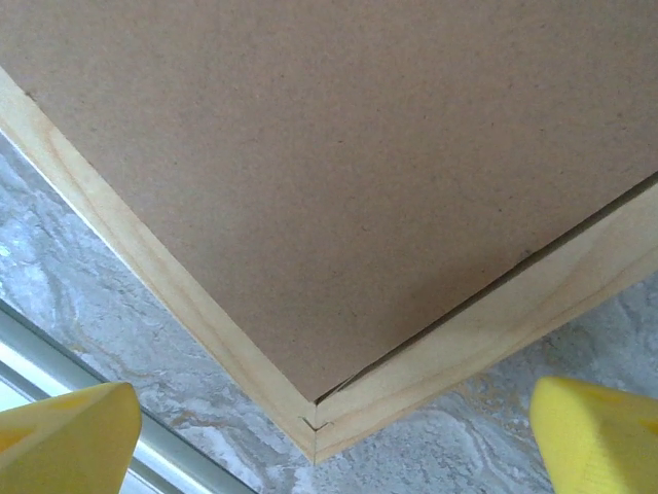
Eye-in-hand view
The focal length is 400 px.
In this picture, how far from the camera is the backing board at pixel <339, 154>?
9.1 cm
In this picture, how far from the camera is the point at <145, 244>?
10.6 cm
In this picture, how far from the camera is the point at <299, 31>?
8.5 cm
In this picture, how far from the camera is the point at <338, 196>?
9.3 cm
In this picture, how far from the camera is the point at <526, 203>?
8.4 cm
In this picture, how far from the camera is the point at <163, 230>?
10.5 cm
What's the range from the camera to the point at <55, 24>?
9.5 cm
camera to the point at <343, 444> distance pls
10.9 cm
